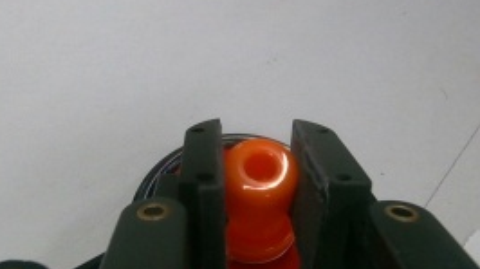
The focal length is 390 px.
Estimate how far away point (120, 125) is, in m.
0.15
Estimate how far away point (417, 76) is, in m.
0.18
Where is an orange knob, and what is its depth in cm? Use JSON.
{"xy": [258, 163], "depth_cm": 10.1}
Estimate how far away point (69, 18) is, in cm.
18.3
